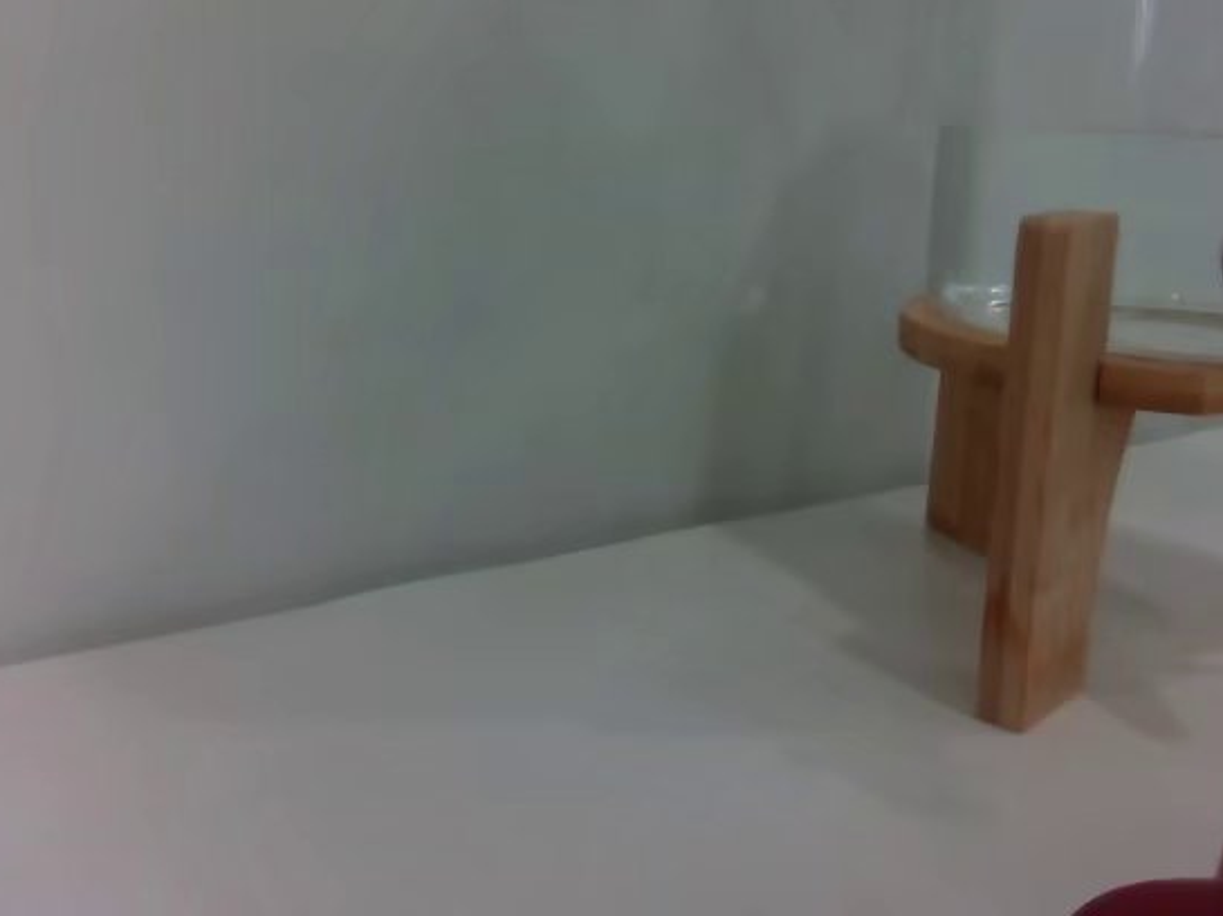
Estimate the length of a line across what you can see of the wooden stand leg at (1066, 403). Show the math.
Actual span ≈ 14.1 cm
Edge pixels: (1042, 717), (1082, 214)
Apparent span = √((1082 − 1042)² + (717 − 214)²) = 505 px
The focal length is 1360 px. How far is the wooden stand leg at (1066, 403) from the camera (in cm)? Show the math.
Depth = focal length × actual span ÷ apparent span = 1360 × 14.1 ÷ 505 = 38.0 cm
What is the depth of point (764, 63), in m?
0.513
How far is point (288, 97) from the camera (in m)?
0.421
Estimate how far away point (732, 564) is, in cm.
49.8
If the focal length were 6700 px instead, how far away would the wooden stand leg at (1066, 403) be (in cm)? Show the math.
Depth = focal length × actual span ÷ apparent span = 6700 × 14.1 ÷ 505 = 187.1 cm
